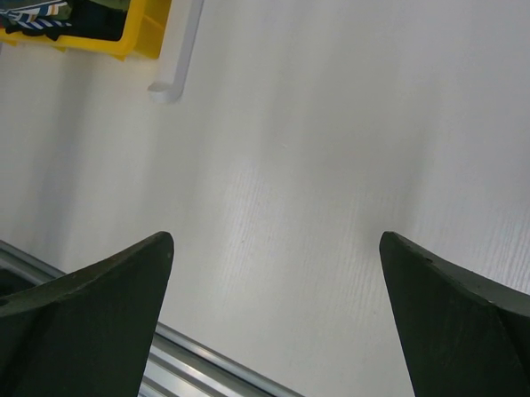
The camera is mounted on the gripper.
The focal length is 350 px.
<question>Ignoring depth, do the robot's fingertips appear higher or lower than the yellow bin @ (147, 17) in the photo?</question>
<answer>In the photo, the robot's fingertips appear lower than the yellow bin @ (147, 17).</answer>
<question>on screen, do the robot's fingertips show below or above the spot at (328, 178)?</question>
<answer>In the image, the robot's fingertips are below the spot at (328, 178).</answer>
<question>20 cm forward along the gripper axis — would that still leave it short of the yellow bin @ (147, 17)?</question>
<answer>yes</answer>
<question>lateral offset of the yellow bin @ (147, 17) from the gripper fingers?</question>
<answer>Close to 15.3 cm to the left.</answer>
